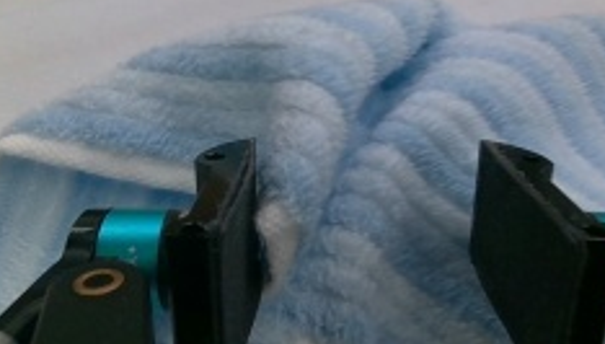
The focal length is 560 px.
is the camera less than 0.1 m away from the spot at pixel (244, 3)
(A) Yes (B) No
B

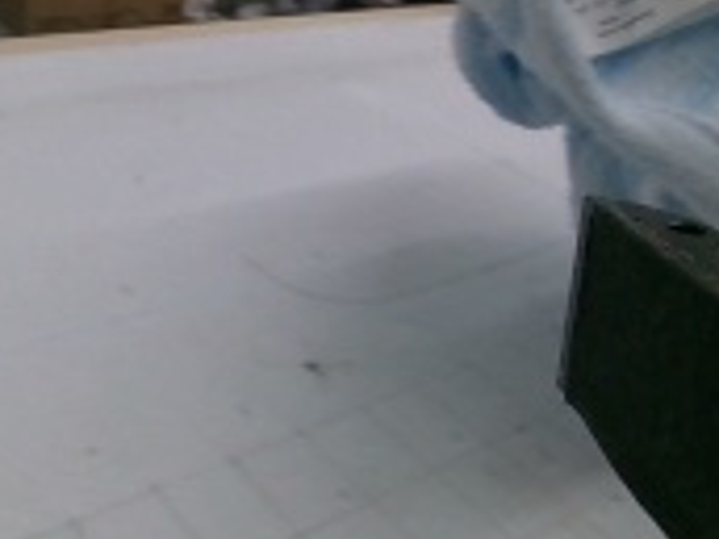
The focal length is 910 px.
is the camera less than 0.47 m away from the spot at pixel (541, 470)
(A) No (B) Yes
B

